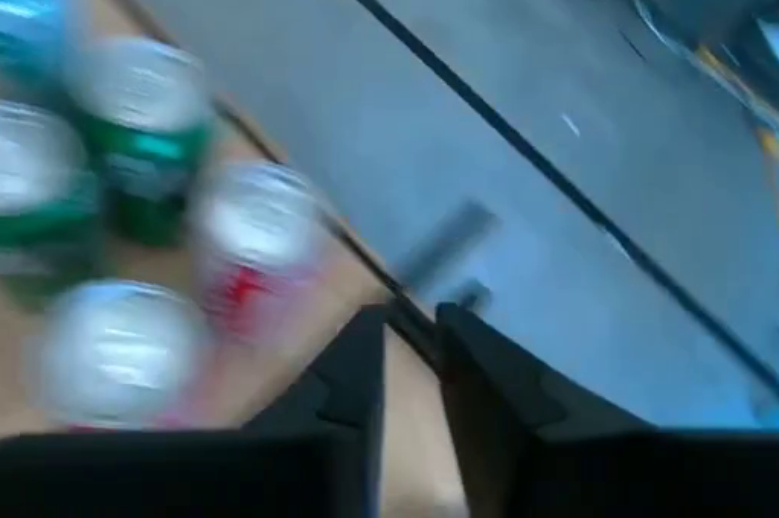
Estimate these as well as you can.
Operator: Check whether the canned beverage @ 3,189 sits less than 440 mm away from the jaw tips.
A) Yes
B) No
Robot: A
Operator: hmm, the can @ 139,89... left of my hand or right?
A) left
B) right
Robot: A
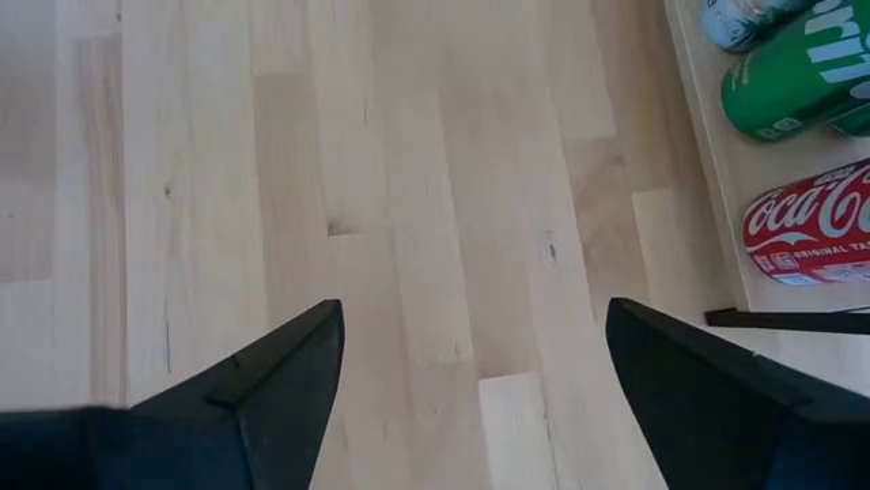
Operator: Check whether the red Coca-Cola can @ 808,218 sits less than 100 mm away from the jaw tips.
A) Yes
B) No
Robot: B
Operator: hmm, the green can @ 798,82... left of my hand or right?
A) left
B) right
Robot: B
